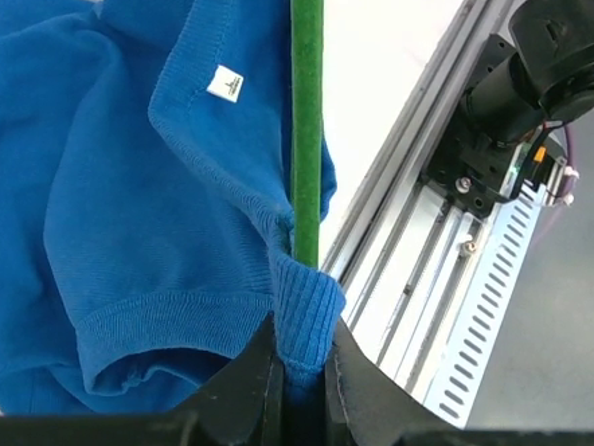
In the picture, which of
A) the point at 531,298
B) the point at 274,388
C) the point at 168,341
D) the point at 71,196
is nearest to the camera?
the point at 274,388

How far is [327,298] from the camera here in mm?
104

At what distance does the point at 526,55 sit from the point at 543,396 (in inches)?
10.38

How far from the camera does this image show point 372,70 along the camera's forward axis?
466mm

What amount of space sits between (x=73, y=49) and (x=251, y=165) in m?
0.213

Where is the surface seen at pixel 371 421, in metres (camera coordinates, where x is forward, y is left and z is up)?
(0.073, -0.011, -0.028)

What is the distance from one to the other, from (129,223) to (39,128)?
0.318 ft

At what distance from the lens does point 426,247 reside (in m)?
0.424

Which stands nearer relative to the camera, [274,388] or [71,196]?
[274,388]

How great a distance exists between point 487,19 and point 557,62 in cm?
21.2

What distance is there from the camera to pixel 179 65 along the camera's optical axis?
0.615ft

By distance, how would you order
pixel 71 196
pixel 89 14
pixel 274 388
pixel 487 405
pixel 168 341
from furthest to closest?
pixel 487 405 → pixel 89 14 → pixel 71 196 → pixel 168 341 → pixel 274 388

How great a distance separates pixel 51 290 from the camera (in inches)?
11.21

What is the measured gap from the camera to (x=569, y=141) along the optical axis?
1.714 feet

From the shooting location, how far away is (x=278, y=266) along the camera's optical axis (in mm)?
109

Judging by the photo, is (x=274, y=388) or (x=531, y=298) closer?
(x=274, y=388)

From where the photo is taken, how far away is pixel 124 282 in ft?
0.818

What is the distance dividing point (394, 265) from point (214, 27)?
0.864ft

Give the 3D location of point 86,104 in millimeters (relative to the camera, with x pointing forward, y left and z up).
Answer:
(300, 118, 67)

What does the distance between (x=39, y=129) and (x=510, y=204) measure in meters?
0.379

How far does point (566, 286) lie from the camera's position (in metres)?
0.460

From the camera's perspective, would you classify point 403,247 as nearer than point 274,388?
No

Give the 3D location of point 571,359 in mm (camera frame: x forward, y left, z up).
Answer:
(433, -233, -115)
